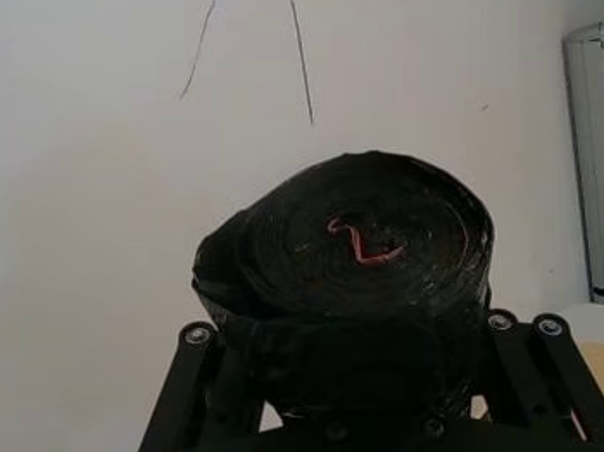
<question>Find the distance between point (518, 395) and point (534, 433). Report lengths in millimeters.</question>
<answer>20</answer>
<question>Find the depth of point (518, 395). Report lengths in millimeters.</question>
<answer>131</answer>
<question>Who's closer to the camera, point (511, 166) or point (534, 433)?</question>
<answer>point (534, 433)</answer>
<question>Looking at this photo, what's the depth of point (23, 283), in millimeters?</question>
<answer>204</answer>
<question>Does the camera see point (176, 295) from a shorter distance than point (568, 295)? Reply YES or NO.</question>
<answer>YES</answer>
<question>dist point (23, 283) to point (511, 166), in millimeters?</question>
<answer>370</answer>
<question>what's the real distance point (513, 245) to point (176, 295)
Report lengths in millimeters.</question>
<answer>312</answer>
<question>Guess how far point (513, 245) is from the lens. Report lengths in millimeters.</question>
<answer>492</answer>
